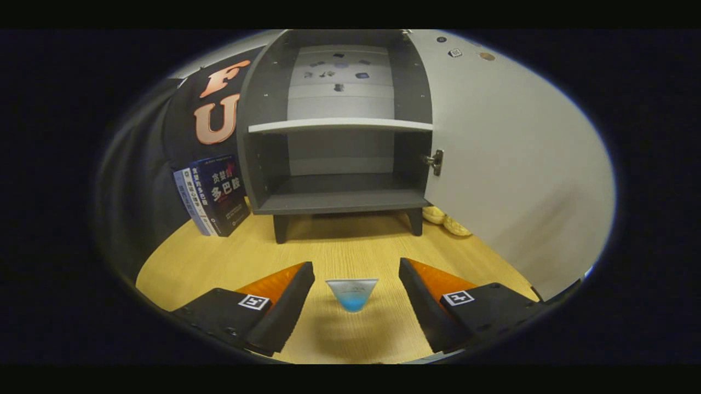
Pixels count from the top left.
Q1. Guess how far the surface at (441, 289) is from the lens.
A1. Its depth is about 3.4 inches.

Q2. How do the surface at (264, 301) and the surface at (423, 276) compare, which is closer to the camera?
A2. The surface at (264, 301).

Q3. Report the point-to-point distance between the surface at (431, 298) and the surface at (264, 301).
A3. Approximately 3.5 inches.

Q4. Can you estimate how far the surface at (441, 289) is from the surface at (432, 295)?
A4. I'd say 0.4 inches.

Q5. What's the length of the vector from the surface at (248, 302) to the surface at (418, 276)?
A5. Around 4.3 inches, point to point.

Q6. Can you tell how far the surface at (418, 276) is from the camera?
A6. Approximately 4.3 inches.

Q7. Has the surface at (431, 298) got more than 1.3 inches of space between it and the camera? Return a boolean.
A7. true

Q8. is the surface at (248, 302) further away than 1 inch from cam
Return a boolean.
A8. true

